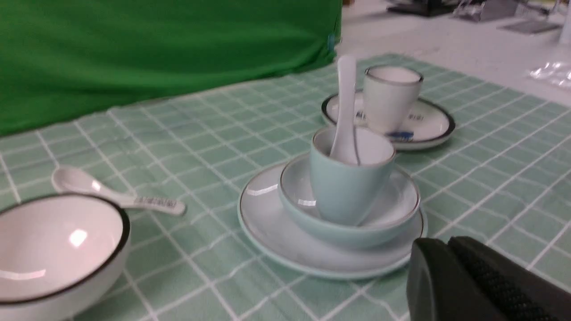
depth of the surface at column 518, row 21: 141.1cm
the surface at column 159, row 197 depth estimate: 41.9cm
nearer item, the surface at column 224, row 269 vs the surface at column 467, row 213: the surface at column 224, row 269
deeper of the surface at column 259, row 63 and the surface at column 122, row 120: the surface at column 259, row 63
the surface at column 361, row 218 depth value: 37.4cm
